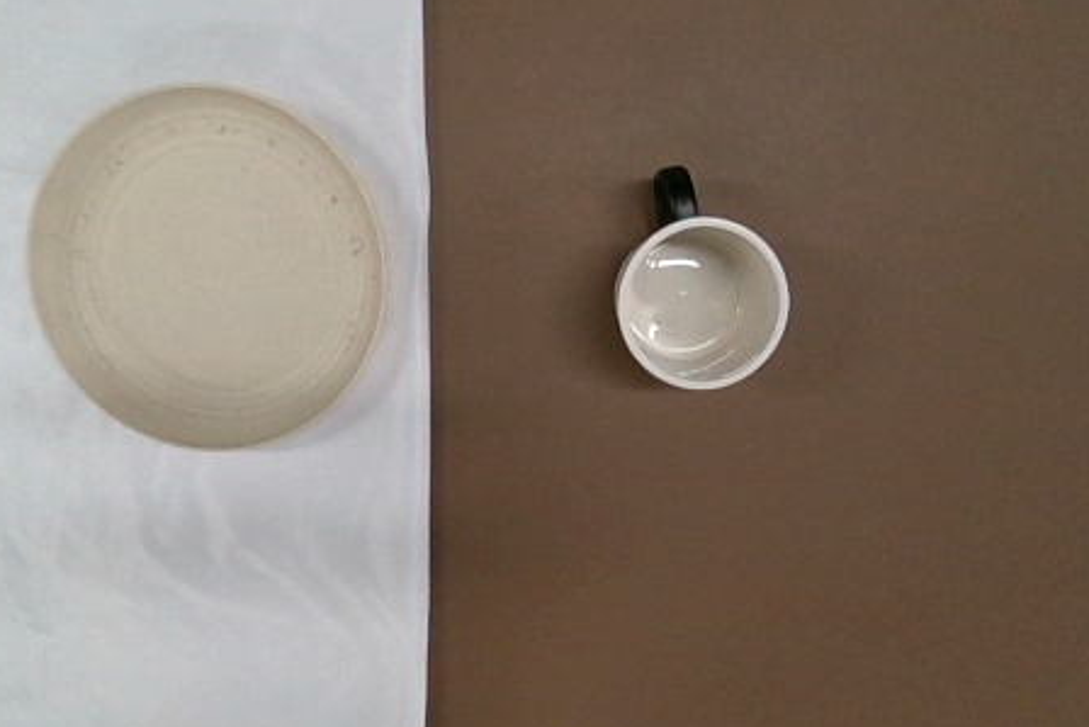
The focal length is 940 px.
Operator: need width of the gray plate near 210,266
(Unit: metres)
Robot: 0.224 m
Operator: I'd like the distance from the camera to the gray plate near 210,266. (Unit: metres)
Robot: 0.600 m
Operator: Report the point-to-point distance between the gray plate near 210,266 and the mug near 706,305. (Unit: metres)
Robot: 0.318 m
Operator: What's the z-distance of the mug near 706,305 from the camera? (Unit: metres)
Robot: 0.600 m
